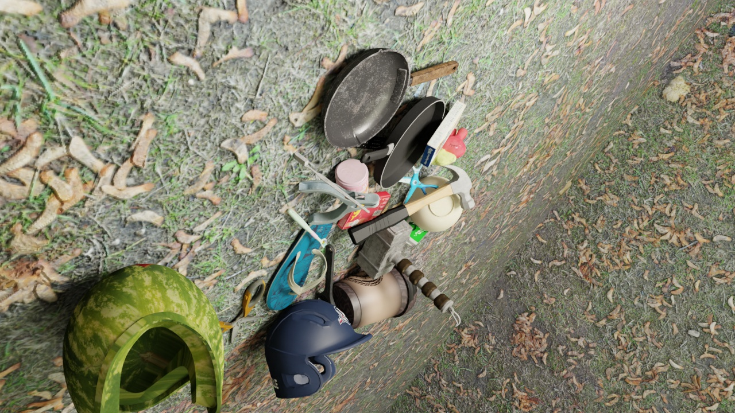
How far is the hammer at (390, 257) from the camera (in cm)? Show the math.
Edges: (400, 222), (458, 325)
Physical span across the line of sight ≈ 30.3 cm
Apparent span = √((458 − 400)² + (325 − 222)²) = 118 px
Focal length ≈ 530 px
Depth = focal length × physical span / apparent span = 530 × 30.3 / 118 = 136.1 cm
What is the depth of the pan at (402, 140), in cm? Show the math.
Edges: (444, 102), (373, 174)
Physical span across the line of sight ≈ 20.7 cm
Apparent span = √((444 − 373)² + (174 − 102)²) = 101 px
Depth = focal length × physical span / apparent span = 530 × 20.7 / 101 = 108.6 cm
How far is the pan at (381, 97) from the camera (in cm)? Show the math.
Edges: (340, 148), (449, 61)
Physical span across the line of sight ≈ 26.0 cm
Apparent span = √((449 − 340)² + (148 − 61)²) = 139 px
Depth = focal length × physical span / apparent span = 530 × 26.0 / 139 = 99.1 cm
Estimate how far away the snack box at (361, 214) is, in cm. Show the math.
Edges: (341, 229), (390, 193)
Physical span across the line of sight ≈ 14.3 cm
Apparent span = √((390 − 341)² + (229 − 193)²) = 61 px
Depth = focal length × physical span / apparent span = 530 × 14.3 / 61 = 124.2 cm
